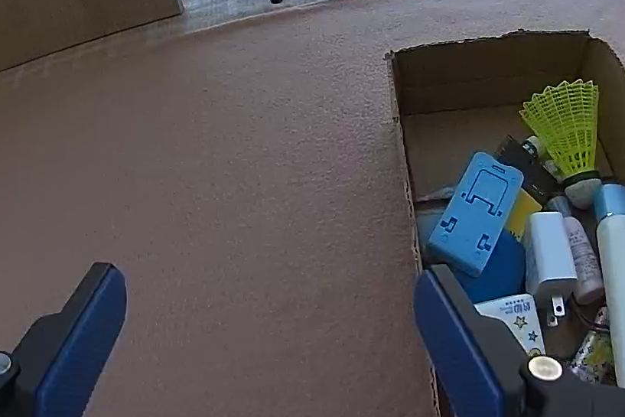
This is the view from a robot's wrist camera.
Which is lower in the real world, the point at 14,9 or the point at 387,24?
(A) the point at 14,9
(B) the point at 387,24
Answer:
(B) the point at 387,24
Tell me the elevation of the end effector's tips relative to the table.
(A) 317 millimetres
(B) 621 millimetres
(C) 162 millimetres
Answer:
(C) 162 millimetres
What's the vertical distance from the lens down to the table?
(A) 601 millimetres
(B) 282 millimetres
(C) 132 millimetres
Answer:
(B) 282 millimetres
